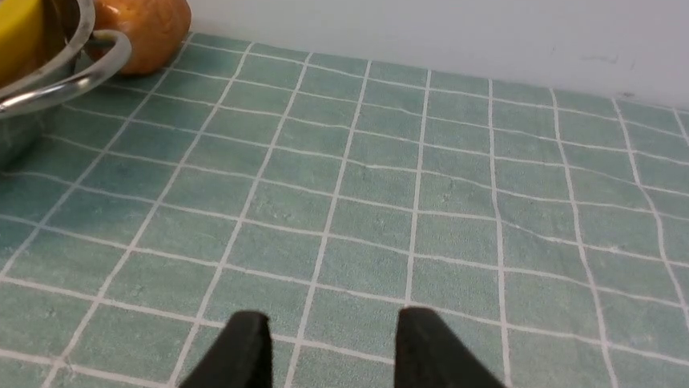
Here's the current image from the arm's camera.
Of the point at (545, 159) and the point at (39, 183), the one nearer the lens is the point at (39, 183).
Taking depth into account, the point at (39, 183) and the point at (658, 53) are 464 millimeters apart.
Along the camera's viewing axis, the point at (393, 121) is 527 millimeters out.
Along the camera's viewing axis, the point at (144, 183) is 424 millimeters out.
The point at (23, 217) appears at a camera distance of 386 millimeters.
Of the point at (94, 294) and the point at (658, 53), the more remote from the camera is the point at (658, 53).
